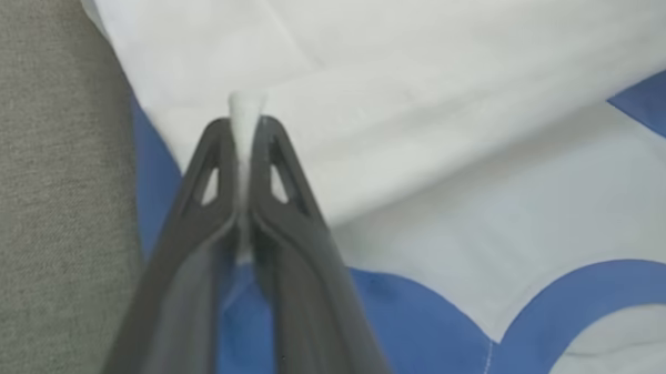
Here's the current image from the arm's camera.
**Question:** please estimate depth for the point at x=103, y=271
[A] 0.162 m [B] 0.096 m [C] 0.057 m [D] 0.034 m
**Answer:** [A] 0.162 m

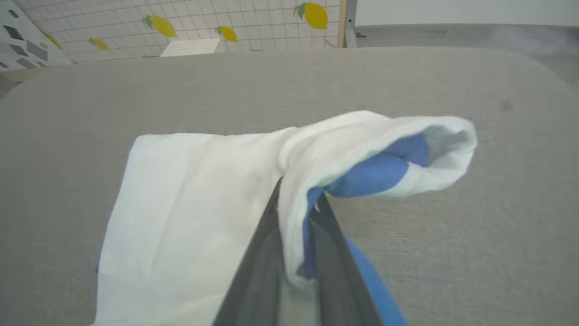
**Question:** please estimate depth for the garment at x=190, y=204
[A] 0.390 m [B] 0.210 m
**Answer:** [B] 0.210 m

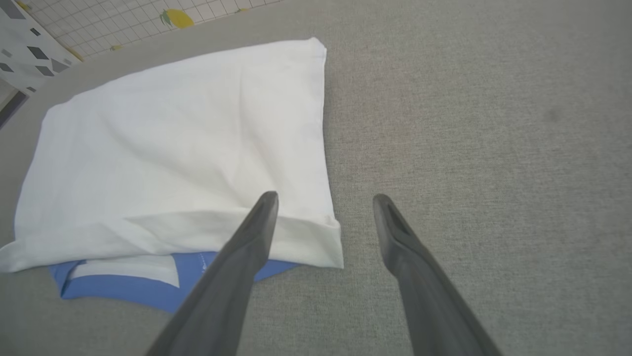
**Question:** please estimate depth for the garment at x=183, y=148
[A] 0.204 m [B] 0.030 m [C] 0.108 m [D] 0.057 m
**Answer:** [A] 0.204 m

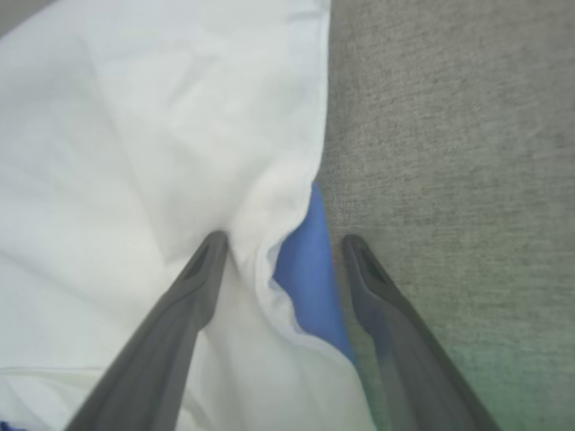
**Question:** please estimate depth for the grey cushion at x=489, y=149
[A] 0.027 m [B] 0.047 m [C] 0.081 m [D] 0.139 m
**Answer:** [C] 0.081 m

